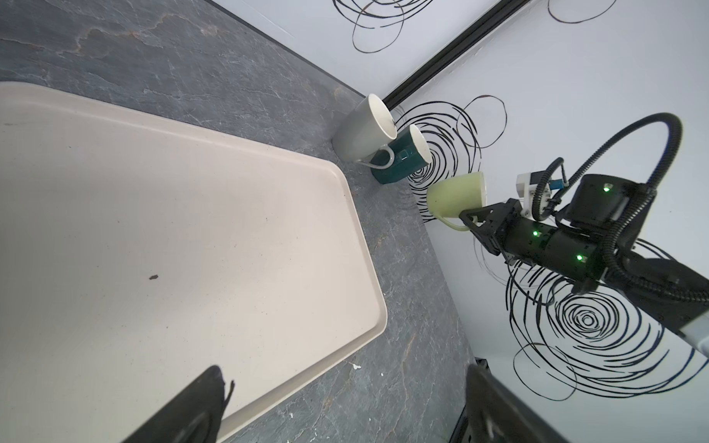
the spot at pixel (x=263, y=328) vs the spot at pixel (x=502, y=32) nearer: the spot at pixel (x=263, y=328)
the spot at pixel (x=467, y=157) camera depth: 70.0 cm
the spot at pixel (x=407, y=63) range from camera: 70.7 cm
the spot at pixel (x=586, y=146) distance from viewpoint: 56.1 cm
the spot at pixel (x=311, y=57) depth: 57.3 cm
